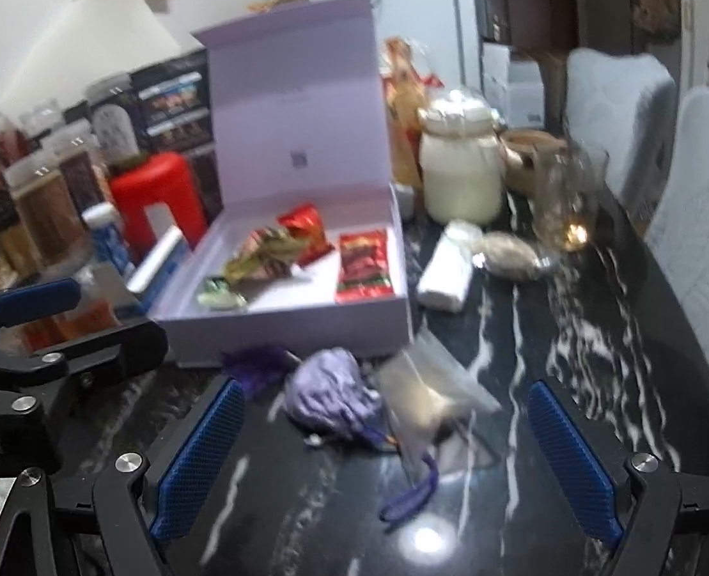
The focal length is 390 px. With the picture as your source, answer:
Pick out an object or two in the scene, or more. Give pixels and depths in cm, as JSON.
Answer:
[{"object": "box", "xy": [292, 317], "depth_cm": 30.7}]

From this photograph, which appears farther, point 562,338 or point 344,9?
point 344,9

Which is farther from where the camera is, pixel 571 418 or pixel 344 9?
pixel 344 9

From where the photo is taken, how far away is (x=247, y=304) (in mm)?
409

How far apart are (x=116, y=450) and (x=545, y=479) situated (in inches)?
13.17

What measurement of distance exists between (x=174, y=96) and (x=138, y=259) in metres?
0.222

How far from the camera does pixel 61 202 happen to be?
0.292m

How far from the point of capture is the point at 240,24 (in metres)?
0.387

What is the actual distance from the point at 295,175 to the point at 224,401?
1.340ft

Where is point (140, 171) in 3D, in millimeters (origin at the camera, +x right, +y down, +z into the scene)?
(-246, -128, 387)

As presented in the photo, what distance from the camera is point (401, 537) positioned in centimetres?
20.1

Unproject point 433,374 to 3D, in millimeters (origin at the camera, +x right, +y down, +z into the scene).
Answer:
(50, 56, 246)

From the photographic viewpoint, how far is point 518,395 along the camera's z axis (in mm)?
267

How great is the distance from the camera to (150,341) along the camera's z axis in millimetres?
128

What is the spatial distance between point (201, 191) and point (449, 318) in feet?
1.207

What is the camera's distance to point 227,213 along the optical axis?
49.1cm

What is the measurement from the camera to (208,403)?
9.9 centimetres
